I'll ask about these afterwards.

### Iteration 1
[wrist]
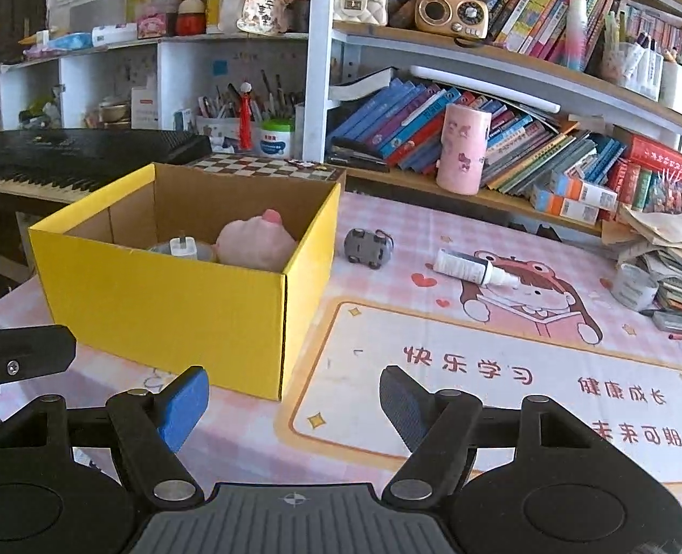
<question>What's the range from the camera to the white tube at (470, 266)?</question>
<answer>49.5 cm</answer>
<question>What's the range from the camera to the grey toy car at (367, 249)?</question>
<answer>50.5 cm</answer>
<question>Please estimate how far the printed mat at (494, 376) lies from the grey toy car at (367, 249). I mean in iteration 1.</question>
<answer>22.6 cm</answer>

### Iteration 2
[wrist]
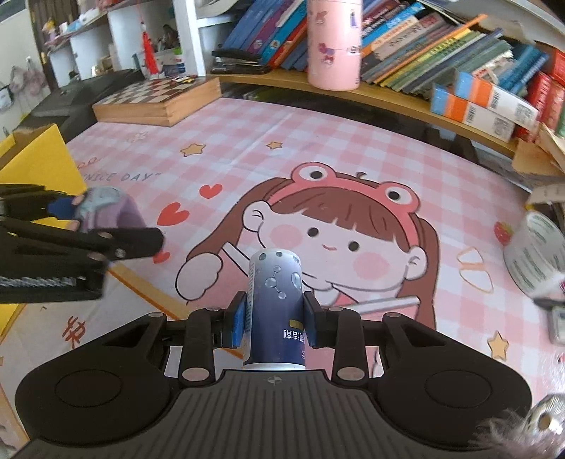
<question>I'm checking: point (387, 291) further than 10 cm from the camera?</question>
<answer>yes</answer>
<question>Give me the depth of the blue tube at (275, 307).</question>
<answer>11.6 cm</answer>
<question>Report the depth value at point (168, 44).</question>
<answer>59.4 cm</answer>
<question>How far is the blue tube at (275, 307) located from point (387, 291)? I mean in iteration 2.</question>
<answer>10.6 cm</answer>
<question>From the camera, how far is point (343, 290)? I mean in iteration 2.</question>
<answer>18.4 cm</answer>
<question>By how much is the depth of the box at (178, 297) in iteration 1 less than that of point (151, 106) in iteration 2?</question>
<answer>10.7 cm</answer>
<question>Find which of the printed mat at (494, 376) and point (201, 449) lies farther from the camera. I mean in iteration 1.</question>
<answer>the printed mat at (494, 376)</answer>
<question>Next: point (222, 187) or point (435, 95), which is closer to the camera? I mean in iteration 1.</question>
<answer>point (222, 187)</answer>
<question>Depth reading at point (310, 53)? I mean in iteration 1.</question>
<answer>65.7 cm</answer>
